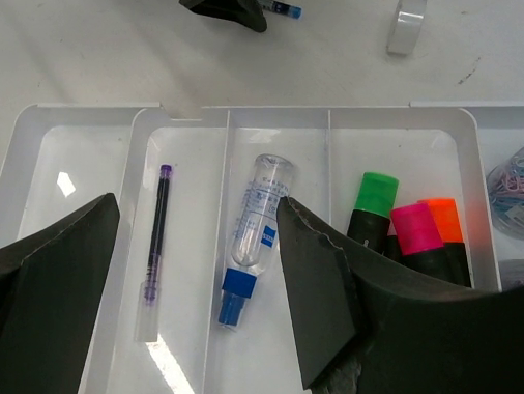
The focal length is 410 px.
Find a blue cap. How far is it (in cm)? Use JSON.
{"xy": [240, 282], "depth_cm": 28.8}
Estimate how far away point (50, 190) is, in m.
0.373
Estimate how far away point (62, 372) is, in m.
0.100
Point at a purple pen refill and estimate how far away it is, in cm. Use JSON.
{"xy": [156, 233], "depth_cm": 33.2}
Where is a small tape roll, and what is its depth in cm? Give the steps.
Position in the image: (409, 22)
Edges: (393, 20), (420, 27)
Size in pixels = √((420 − 393)² + (27 − 20)²) = 28 px
Real size ≈ 2.2 cm
Depth = focal length × real size / size in pixels = 410 × 2.2 / 28 = 32.2 cm
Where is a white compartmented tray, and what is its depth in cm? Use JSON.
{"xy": [80, 114], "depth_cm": 37.6}
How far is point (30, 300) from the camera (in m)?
0.082
